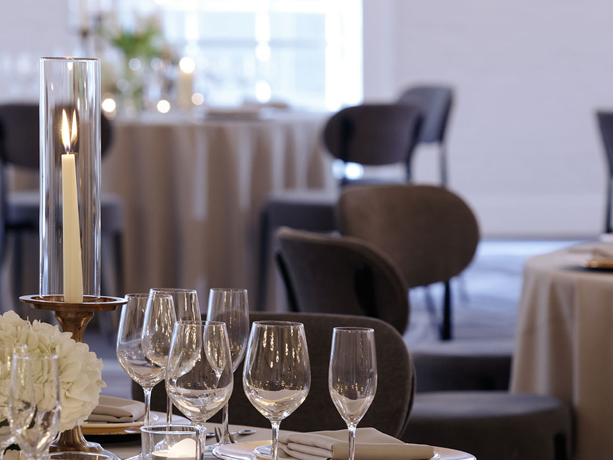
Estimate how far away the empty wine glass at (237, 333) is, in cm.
302.4
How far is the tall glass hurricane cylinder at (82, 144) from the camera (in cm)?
281.8
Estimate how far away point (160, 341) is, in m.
2.85
